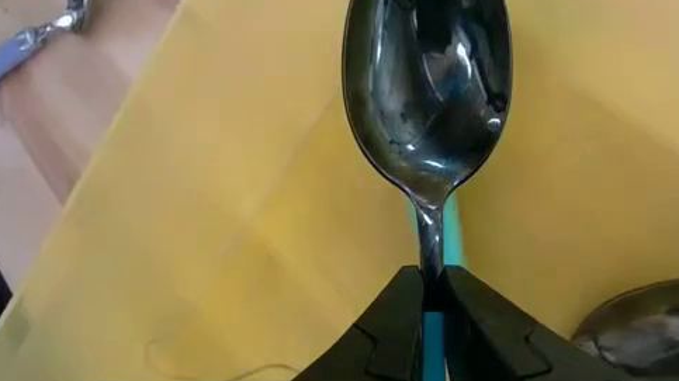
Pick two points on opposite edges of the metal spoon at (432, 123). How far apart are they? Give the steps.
Real span ~ 3.5 cm
Edges: (349, 123), (503, 123)
Apparent span = 503 - 349 = 154 px
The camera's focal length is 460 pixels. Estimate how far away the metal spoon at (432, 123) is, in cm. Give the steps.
Distance from the camera = focal length * real span / apparent span = 460 * 3.5 / 154 = 10.5 cm
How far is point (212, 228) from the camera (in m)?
0.197
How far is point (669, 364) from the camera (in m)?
0.110
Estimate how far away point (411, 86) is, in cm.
10.1
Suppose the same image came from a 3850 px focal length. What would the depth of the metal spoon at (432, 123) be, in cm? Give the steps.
Distance from the camera = focal length * real span / apparent span = 3850 * 3.5 / 154 = 87.5 cm
